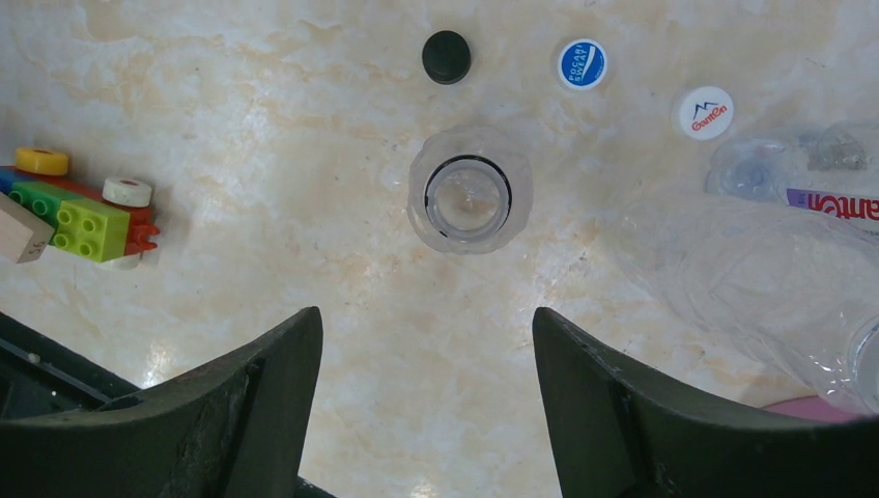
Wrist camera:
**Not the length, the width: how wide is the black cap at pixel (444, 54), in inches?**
1

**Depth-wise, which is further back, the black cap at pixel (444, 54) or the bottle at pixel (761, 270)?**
black cap

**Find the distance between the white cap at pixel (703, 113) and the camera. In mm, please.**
264

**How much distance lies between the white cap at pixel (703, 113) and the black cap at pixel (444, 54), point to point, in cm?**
16

